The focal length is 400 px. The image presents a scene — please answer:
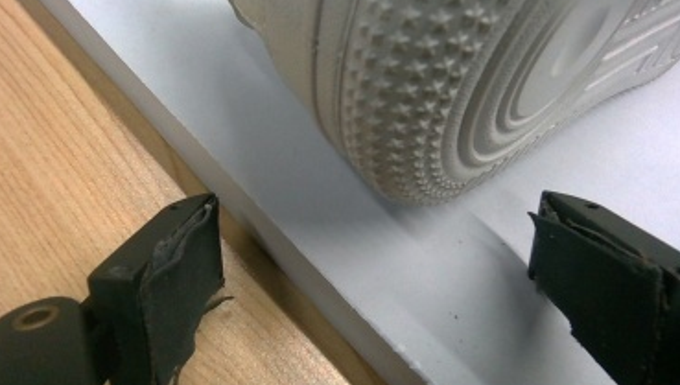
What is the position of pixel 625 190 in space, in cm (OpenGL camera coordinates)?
(9.3, 0.1, -13.0)

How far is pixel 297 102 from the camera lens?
0.389 feet

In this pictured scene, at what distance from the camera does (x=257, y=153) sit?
0.106m

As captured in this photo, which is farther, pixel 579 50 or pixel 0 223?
pixel 0 223

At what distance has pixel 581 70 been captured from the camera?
0.085m

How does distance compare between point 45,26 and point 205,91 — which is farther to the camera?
point 45,26

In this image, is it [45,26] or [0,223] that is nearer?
[0,223]

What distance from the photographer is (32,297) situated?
95mm

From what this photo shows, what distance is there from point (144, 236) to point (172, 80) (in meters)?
0.061

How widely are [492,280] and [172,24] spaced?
120mm

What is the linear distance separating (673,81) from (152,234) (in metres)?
0.215

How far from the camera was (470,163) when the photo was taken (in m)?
0.082

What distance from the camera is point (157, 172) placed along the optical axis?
0.118 metres

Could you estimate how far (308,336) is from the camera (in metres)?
0.102

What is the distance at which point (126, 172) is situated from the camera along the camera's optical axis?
116 millimetres

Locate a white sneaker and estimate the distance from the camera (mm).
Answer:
(465, 54), 52 mm

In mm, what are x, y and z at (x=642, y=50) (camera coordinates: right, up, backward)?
(92, 43, -121)

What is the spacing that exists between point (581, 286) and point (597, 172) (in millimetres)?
71
